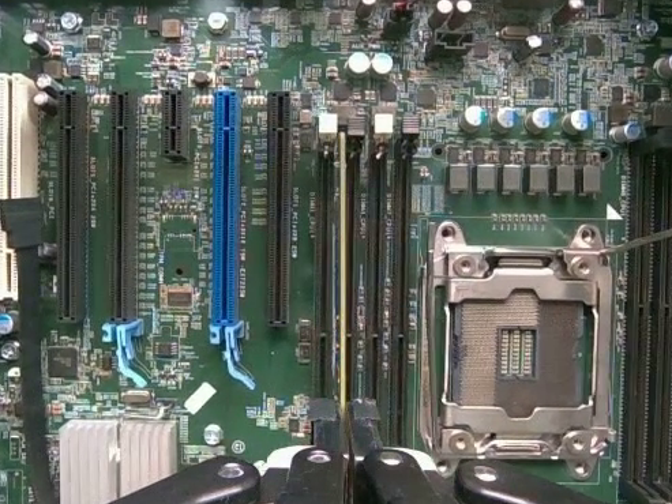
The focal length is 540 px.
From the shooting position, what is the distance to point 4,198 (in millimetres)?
192

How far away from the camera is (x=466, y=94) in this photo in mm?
218

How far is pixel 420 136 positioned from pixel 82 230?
0.14 m

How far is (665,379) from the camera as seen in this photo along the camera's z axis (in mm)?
224

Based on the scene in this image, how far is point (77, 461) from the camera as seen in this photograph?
0.664ft

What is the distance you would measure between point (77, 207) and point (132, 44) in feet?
0.23

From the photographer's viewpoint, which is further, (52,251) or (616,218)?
(616,218)

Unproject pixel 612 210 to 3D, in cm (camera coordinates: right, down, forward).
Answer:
(11.1, -1.7, 22.3)

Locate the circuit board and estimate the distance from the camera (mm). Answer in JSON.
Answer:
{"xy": [177, 255], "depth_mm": 212}

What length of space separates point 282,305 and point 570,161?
129mm

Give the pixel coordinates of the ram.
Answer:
(341, 271)

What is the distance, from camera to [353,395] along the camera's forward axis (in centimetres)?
21.5

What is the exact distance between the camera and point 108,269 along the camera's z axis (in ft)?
0.69

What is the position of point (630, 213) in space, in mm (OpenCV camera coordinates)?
(118, -16, 223)

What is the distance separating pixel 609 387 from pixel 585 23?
14.7 centimetres

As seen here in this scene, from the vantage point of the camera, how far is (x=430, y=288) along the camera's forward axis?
0.20 meters

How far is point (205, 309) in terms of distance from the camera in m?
0.21
